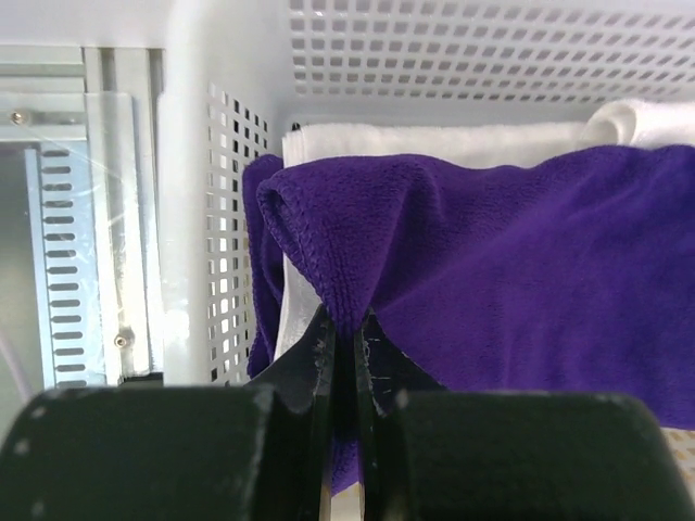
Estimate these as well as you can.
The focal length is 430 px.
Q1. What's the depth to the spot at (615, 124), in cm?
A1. 24.3 cm.

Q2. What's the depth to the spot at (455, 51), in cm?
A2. 23.2 cm.

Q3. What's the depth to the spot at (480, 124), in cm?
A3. 29.9 cm.

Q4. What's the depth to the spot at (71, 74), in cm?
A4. 27.1 cm.

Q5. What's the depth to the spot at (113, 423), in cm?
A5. 3.2 cm.

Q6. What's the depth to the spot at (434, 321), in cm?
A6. 19.4 cm.

